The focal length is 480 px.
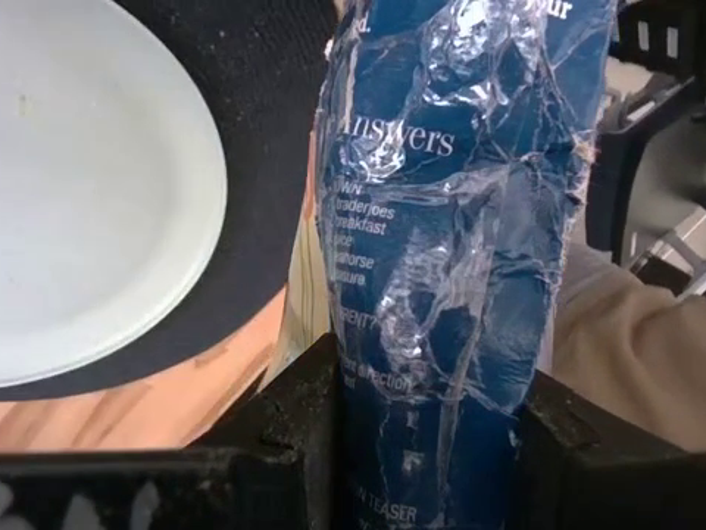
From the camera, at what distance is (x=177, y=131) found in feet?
1.02

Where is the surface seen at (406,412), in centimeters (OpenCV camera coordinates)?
(0.8, 2.2, 6.9)

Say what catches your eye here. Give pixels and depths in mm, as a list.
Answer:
- box (450,236): 66 mm

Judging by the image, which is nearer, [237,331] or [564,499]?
[564,499]

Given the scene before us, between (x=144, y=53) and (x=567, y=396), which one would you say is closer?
(x=567, y=396)

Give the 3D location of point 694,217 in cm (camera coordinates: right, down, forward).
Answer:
(90.7, -12.7, 124.1)

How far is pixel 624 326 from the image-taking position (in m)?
0.71

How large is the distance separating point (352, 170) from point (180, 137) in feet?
0.91

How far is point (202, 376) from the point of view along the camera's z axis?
45.6 centimetres

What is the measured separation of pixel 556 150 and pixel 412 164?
0.066 ft

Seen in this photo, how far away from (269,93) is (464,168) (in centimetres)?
29.8

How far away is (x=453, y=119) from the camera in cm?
6.6

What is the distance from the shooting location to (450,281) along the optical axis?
67 mm

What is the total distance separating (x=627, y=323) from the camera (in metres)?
0.72

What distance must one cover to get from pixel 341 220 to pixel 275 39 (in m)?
0.29

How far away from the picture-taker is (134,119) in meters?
0.29

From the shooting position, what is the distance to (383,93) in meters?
0.07

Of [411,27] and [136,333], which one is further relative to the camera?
[136,333]
